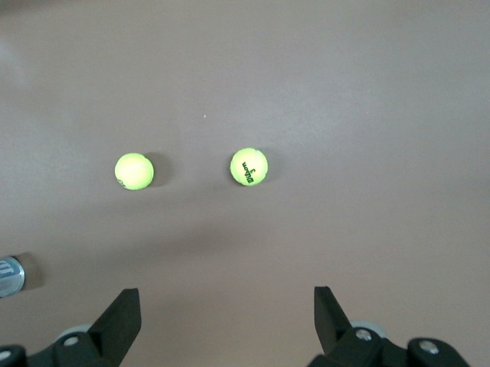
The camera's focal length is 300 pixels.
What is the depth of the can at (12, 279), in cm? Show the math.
True size ≈ 7.0 cm
Opposite edges: (12, 257), (12, 294)
Size in pixels = 294 - 257 = 37 px
Depth = focal length * true size / size in pixels = 300 * 7.0 / 37 = 56.8 cm
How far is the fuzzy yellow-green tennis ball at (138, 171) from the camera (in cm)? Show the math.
True size ≈ 6.5 cm
Opposite edges: (115, 171), (153, 171)
Size in pixels = 153 - 115 = 38 px
Depth = focal length * true size / size in pixels = 300 * 6.5 / 38 = 51.3 cm
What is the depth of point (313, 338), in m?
0.621
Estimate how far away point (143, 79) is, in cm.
55.6
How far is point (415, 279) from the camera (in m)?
0.608
